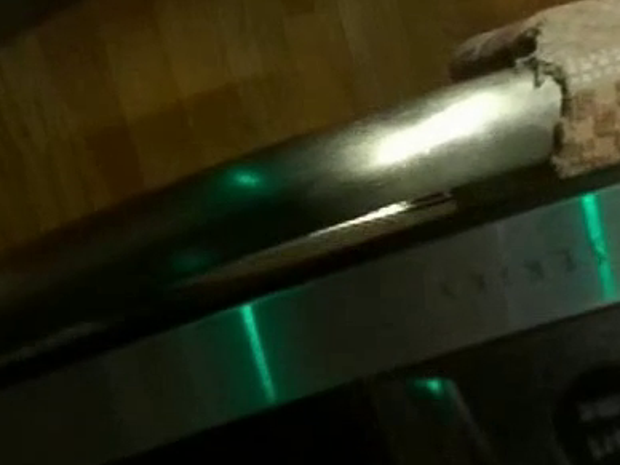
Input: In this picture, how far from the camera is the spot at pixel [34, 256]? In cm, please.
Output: About 32.6 cm
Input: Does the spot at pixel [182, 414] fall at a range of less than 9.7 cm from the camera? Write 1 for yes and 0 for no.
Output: 0
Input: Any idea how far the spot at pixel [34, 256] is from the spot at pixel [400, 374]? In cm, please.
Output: About 17.5 cm
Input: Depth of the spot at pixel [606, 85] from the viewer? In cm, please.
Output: About 32.9 cm
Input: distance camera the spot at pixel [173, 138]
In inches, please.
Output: About 40.7 in
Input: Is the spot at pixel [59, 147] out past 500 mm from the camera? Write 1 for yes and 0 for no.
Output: 1
